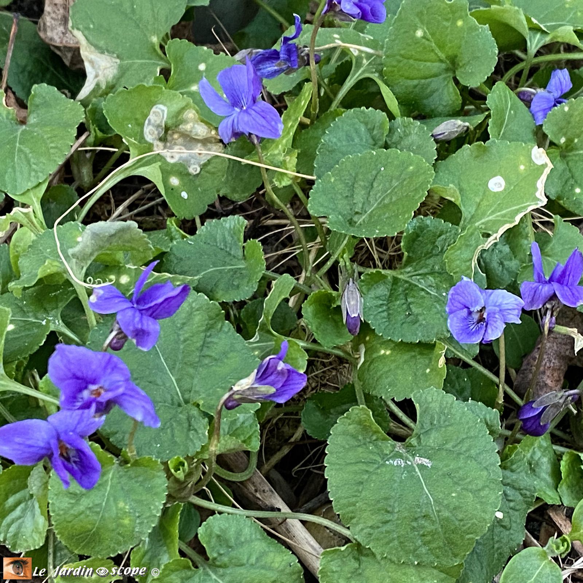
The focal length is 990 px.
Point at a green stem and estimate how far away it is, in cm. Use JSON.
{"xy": [271, 515], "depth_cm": 25.6}
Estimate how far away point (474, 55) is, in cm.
29.4
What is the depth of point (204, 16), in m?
0.353
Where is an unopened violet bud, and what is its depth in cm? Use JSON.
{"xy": [352, 307], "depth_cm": 26.4}
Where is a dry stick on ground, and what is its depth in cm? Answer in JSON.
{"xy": [272, 502], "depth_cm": 28.1}
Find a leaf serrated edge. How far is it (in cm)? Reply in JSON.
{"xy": [121, 468], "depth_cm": 23.7}
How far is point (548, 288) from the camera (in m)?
0.253
